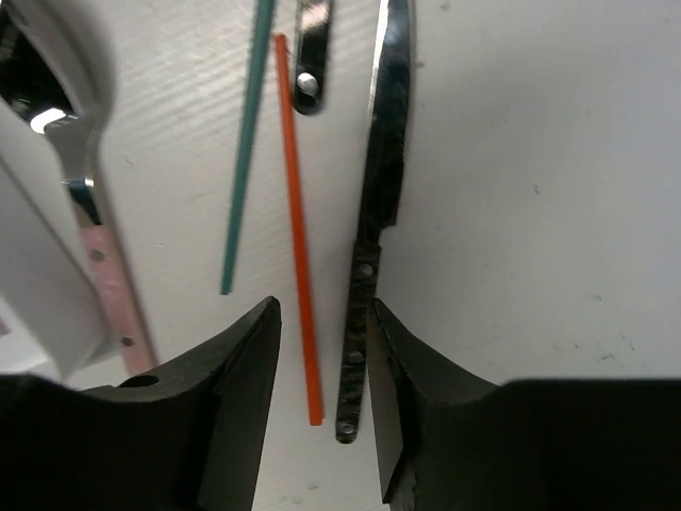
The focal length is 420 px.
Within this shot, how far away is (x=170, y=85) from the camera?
0.539ft

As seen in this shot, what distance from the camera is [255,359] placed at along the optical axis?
0.346 feet

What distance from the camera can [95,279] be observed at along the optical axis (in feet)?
0.637

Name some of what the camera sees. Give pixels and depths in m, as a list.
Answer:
- knife (385,160): 0.174 m
- grainy white counter (532,213): 0.185 m
- thin orange chopstick (299,235): 0.186 m

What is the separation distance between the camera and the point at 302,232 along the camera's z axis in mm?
187

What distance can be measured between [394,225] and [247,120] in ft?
0.250

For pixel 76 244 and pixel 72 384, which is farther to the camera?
pixel 72 384

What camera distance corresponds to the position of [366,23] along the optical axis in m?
0.156

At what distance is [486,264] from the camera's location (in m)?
0.194

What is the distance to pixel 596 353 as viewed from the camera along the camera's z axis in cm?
21.3

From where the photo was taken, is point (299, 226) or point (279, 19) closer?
point (279, 19)

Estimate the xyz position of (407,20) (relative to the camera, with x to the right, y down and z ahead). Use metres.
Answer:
(0.025, -0.091, 0.156)

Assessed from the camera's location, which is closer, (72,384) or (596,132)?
(596,132)

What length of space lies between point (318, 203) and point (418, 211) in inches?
1.74

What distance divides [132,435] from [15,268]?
15.9cm

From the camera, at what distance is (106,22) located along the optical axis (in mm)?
156

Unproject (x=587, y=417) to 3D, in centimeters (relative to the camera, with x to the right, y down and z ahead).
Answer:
(1.9, 1.2, 3.2)

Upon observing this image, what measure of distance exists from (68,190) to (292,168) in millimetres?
95
